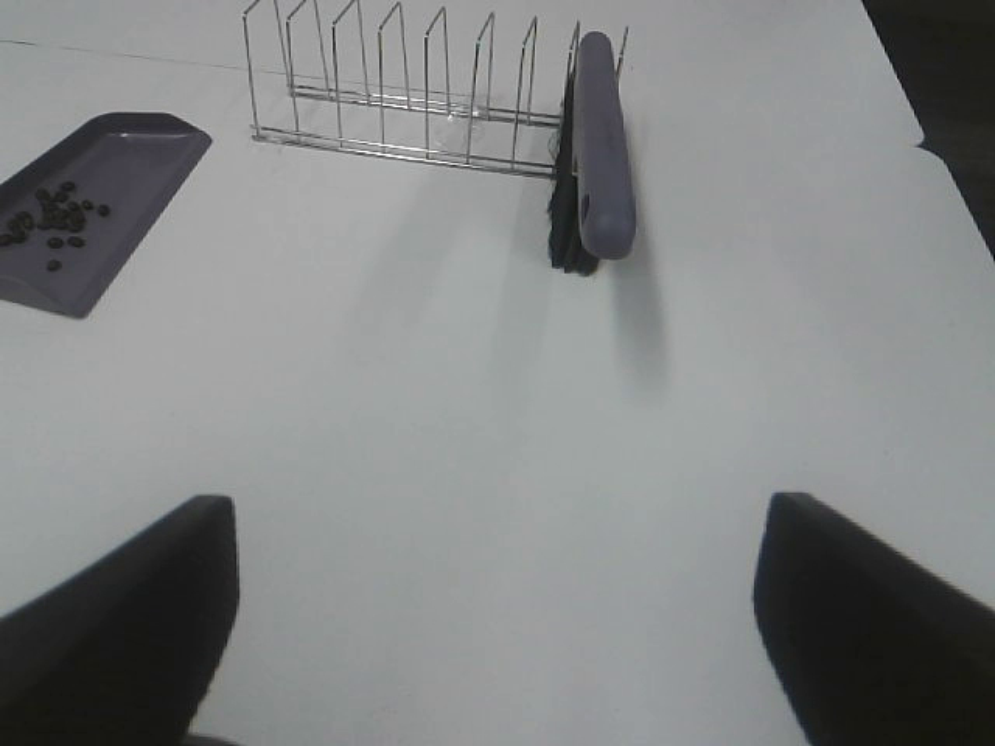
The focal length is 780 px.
Euclidean distance, fingertips → the grey brush handle @ (607, 198)? Report lengths in inches. Answer: 12.8
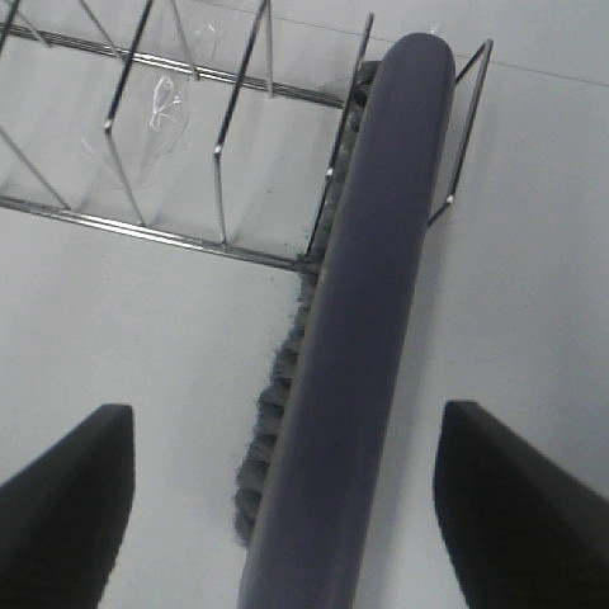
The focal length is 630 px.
Euclidean distance, fingertips → the grey brush handle @ (305, 552)? Report lengths in inches. Answer: 3.3
